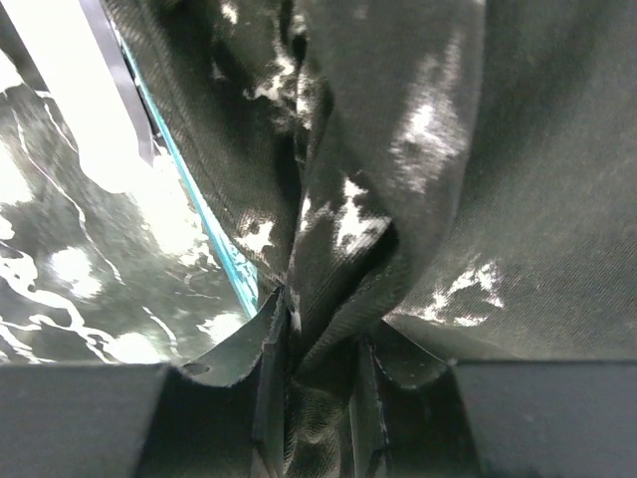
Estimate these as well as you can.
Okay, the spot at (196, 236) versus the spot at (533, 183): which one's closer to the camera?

It looks like the spot at (533, 183) is nearer.

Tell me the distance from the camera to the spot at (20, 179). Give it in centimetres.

Close to 21 cm.

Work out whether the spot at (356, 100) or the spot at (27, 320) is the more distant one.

It would be the spot at (27, 320).

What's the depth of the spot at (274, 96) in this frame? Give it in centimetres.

11 cm from the camera.

